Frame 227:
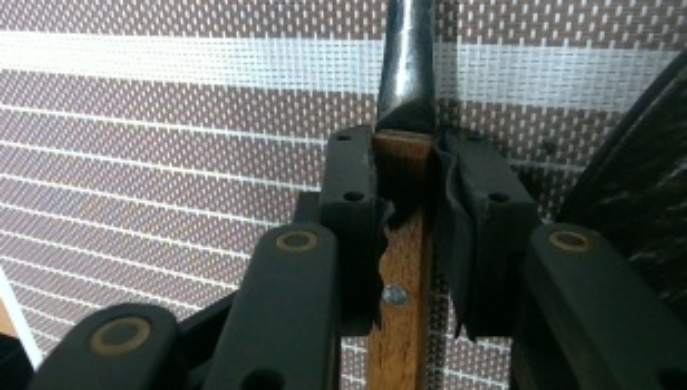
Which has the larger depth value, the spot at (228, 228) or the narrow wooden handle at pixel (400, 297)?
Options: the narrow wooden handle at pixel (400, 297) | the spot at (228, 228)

the spot at (228, 228)

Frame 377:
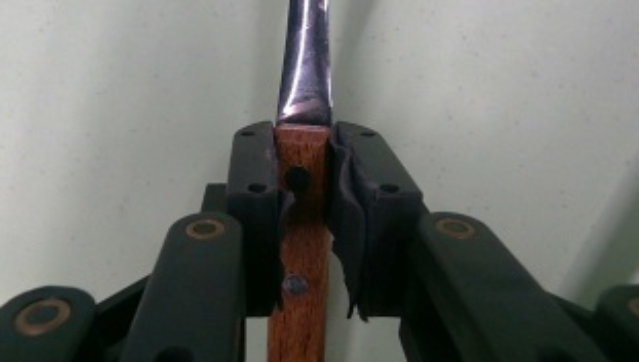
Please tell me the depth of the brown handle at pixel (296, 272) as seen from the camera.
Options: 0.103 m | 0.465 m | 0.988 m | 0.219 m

0.103 m

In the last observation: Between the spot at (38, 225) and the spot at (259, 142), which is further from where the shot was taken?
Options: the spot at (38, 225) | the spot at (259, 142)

the spot at (38, 225)

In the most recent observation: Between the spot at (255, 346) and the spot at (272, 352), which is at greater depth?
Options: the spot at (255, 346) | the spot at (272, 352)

the spot at (255, 346)

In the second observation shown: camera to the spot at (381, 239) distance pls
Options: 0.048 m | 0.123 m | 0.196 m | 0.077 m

0.077 m

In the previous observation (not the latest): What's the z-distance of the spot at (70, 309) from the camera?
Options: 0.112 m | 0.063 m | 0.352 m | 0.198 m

0.198 m

